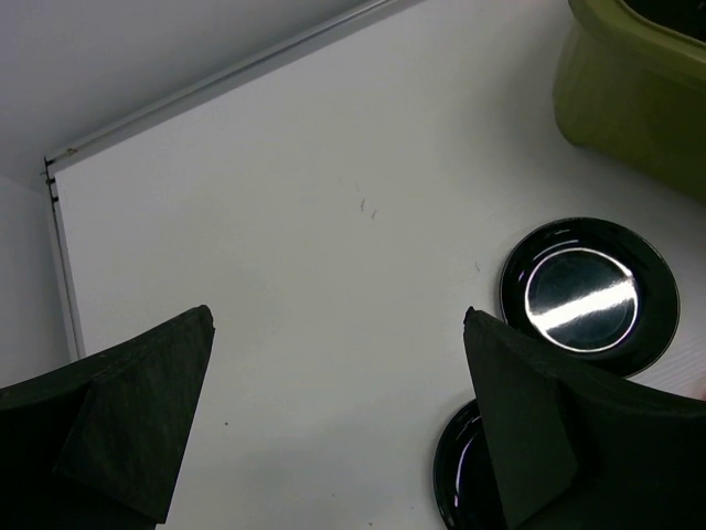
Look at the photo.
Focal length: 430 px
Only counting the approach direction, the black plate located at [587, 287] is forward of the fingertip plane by 6 in.
